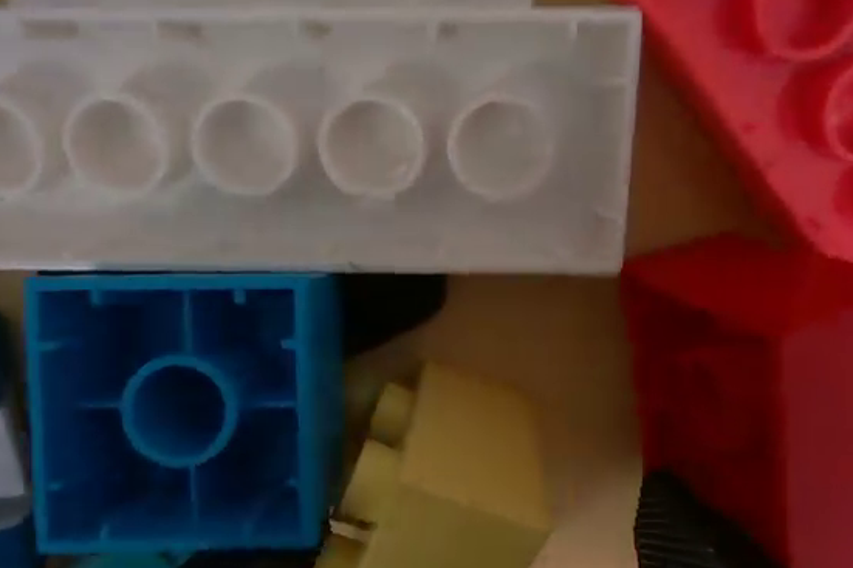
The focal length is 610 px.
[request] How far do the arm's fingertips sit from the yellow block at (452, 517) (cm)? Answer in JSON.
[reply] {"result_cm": 2.7}
